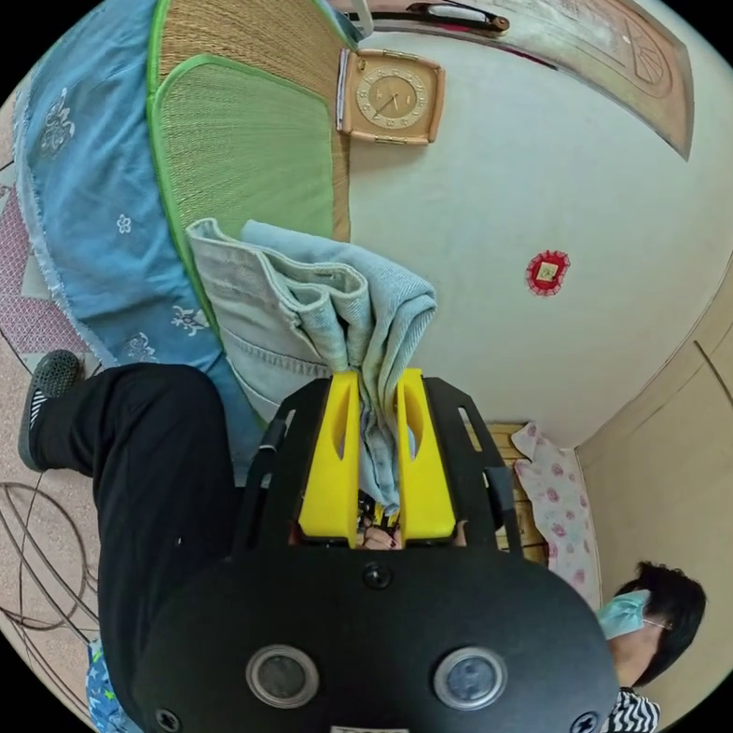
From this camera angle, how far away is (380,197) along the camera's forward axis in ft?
3.56

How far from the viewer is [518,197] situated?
97.0 cm

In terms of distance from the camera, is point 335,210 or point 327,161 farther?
point 335,210

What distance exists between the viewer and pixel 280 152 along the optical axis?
0.41 meters

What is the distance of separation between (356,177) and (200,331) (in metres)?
1.08

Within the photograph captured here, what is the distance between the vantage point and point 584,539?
56.41 inches

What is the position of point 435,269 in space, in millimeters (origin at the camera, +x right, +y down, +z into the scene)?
(367, -519, 1323)

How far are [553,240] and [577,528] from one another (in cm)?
224.7

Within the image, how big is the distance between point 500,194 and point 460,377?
1263 millimetres

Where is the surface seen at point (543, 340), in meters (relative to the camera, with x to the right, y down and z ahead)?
(1.202, -0.186, 1.541)

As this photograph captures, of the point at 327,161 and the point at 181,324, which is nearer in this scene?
the point at 181,324

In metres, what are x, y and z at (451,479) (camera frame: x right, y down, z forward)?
(0.025, 0.033, 0.070)

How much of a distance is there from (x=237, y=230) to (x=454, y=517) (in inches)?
18.26

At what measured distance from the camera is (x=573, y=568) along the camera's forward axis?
1.25m

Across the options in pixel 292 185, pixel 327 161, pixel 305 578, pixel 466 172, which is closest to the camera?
pixel 305 578

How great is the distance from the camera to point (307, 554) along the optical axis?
0.162 feet

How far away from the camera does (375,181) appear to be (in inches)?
40.55

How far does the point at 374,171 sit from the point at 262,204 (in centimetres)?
85.1

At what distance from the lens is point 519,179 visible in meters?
0.91

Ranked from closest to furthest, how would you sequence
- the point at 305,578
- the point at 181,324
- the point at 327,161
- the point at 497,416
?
the point at 305,578 < the point at 181,324 < the point at 327,161 < the point at 497,416

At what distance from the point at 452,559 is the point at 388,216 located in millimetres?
1347

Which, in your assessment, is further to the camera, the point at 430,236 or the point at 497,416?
the point at 497,416

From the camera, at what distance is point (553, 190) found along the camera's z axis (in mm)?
900
